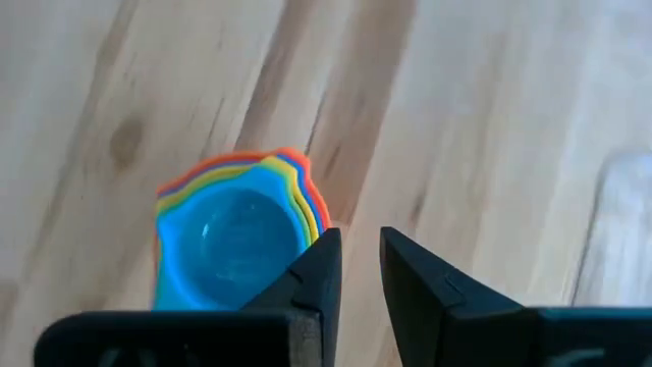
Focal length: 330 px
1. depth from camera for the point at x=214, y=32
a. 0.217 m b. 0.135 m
a. 0.217 m
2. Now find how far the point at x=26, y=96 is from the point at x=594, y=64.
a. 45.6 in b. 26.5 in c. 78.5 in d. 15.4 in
d. 15.4 in
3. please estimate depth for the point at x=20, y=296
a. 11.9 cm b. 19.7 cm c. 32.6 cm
b. 19.7 cm
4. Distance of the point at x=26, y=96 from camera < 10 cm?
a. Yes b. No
b. No
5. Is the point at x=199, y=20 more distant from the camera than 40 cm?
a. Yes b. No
b. No
